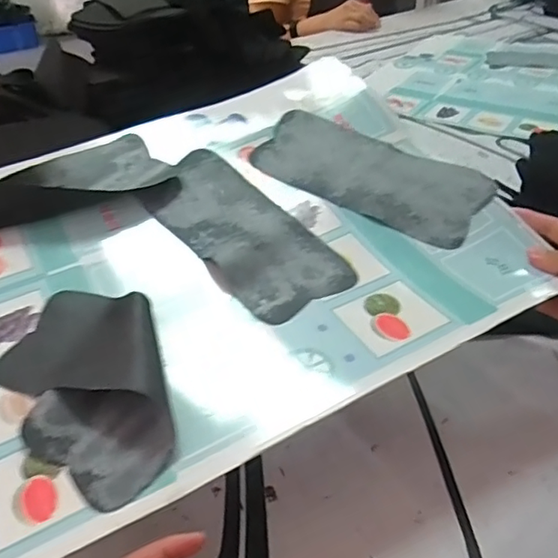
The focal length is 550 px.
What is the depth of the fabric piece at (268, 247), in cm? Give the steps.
Endpoints: (179, 162), (338, 292)
Physical size ≈ 18.7 cm
Size in pixels = √((338 − 179)² + (292 − 162)²) = 205 px
Distance = focal length × physical size ÷ size in pixels = 550 × 18.7 ÷ 205 = 50.2 cm
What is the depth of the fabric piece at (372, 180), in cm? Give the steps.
Endpoints: (253, 148), (470, 223)
Physical size ≈ 22.5 cm
Size in pixels = √((470 − 253)² + (223 − 148)²) = 230 px
Distance = focal length × physical size ÷ size in pixels = 550 × 22.5 ÷ 230 = 53.8 cm
